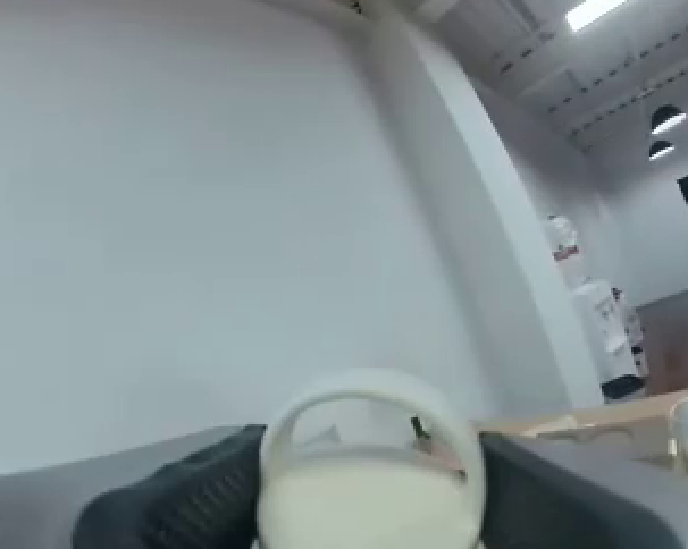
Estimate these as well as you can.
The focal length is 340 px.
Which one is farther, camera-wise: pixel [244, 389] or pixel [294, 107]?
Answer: Pixel [294, 107].
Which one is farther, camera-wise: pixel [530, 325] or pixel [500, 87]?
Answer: Pixel [500, 87].
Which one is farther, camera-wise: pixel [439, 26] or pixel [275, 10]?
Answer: Pixel [439, 26].
